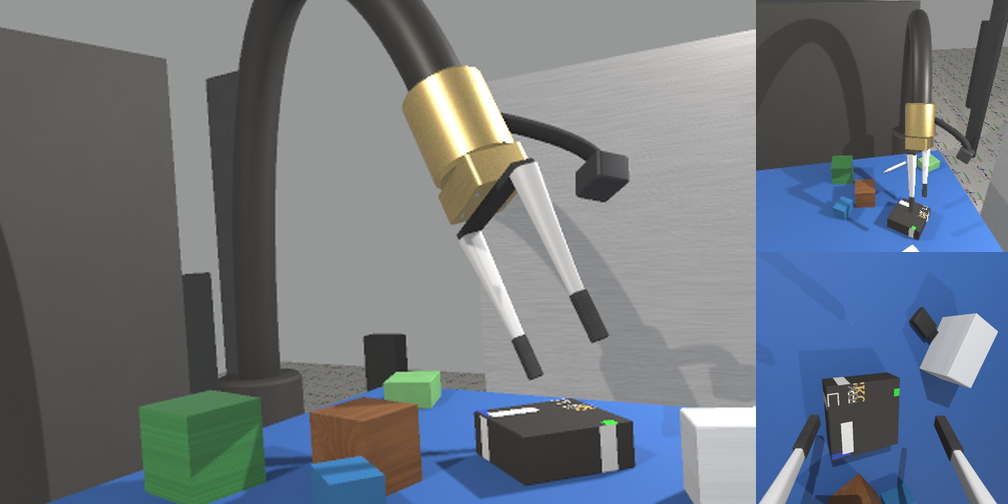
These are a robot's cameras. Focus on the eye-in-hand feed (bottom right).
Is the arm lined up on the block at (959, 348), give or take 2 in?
no
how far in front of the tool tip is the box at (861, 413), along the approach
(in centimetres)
3
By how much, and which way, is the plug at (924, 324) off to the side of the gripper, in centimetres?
right: 5
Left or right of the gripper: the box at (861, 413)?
left
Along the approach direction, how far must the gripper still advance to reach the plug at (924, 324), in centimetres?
10
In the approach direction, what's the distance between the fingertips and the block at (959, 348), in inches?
3
